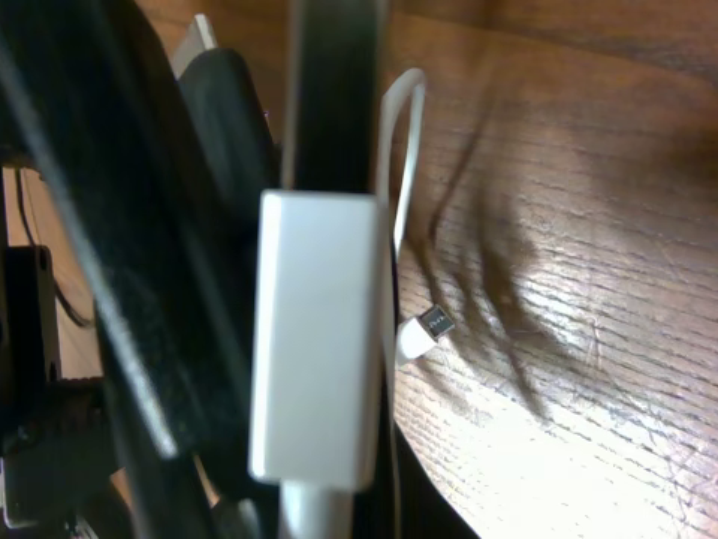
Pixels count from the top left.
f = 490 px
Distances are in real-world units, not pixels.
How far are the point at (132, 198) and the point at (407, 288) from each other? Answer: 125 mm
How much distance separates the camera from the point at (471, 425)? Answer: 172 mm
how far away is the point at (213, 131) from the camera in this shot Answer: 89 mm
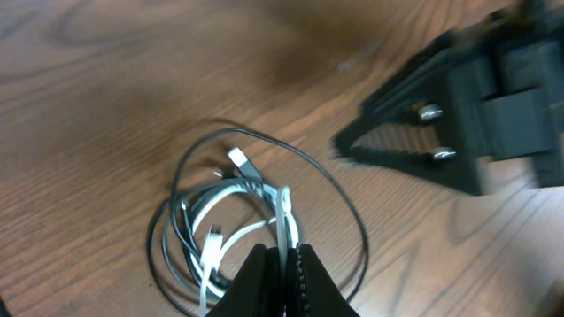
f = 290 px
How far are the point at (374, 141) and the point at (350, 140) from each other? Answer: 15 mm
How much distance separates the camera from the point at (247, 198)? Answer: 308 mm
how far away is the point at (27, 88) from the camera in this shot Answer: 286 mm
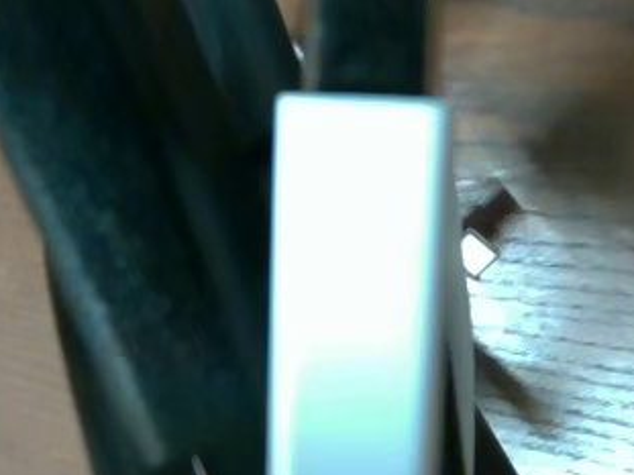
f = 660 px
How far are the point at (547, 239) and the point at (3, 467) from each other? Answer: 207 mm
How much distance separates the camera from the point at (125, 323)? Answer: 62 mm
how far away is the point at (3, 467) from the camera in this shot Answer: 244 mm
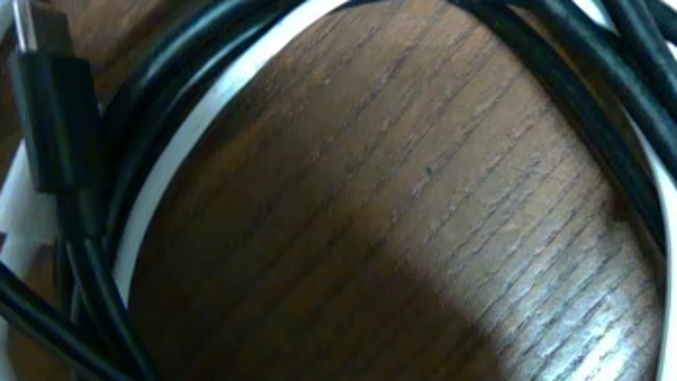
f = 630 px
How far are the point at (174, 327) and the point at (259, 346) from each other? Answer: 14 mm
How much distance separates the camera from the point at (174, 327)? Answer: 108 mm
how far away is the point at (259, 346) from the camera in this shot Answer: 107 mm
